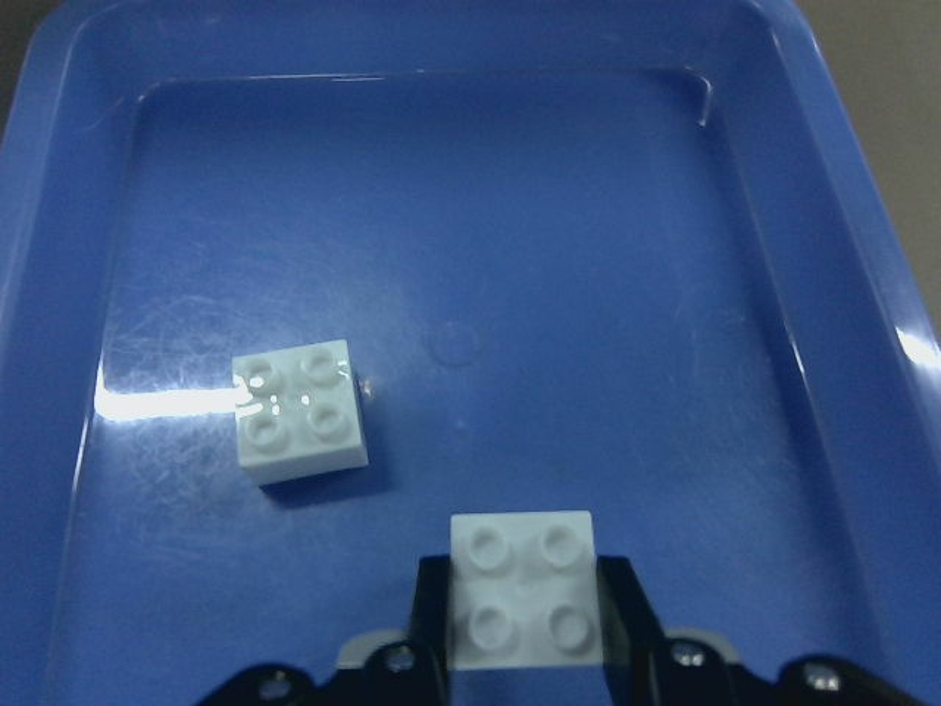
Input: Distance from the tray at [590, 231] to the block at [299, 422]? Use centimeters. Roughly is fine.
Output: 12
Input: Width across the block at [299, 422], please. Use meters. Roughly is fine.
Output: 0.03
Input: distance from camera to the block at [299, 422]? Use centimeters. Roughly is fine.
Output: 18
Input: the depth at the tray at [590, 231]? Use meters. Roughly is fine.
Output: 0.24
